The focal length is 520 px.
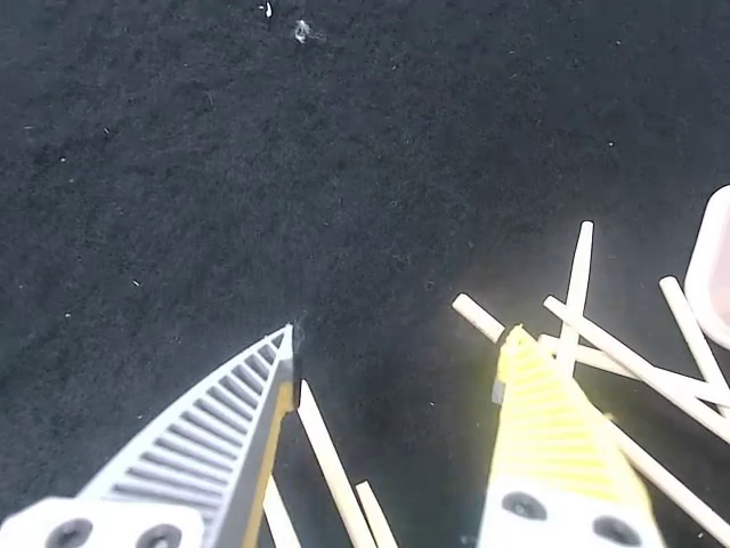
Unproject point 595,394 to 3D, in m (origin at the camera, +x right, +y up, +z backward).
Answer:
(0.080, -0.042, -0.172)

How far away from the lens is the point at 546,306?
0.182m

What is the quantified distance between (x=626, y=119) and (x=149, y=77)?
7.54 inches

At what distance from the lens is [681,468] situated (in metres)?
0.165

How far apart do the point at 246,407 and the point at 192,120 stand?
125 millimetres

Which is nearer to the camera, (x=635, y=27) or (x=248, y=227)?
(x=248, y=227)

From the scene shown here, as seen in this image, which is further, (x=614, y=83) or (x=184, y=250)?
(x=614, y=83)

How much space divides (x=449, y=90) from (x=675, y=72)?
10.6cm

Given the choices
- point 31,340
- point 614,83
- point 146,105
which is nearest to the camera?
point 31,340

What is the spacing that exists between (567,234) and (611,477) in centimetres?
12.9

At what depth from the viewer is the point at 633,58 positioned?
0.230m

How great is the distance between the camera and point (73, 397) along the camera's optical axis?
0.154 m

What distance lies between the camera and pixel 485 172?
0.199 m

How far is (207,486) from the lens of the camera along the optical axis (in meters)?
0.085

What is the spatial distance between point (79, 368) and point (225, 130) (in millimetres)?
95

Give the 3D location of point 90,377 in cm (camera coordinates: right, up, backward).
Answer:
(-7.9, -3.3, -15.7)

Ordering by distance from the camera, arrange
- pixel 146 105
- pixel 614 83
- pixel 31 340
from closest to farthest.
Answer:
pixel 31 340 → pixel 146 105 → pixel 614 83

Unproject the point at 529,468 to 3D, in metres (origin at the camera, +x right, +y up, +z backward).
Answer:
(0.028, -0.031, -0.081)

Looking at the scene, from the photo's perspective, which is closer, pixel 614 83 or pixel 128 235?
pixel 128 235

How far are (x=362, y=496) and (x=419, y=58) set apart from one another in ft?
0.549

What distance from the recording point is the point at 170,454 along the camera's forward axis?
0.092 meters

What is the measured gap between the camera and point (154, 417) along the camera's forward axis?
155 mm

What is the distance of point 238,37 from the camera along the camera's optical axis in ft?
0.682
